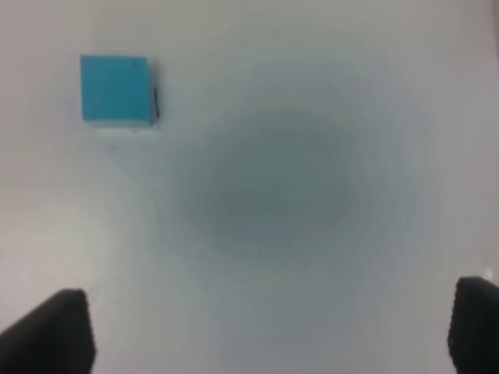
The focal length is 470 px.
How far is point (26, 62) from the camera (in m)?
0.328
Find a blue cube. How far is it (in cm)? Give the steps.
Position in the image: (115, 89)
Edges: (119, 55), (119, 127)
Size in pixels = 127 - 55 = 72 px
Real size ≈ 4.5 cm
Distance from the camera = focal length * real size / size in pixels = 470 * 4.5 / 72 = 29.4 cm
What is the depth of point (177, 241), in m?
0.335
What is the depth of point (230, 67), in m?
0.350
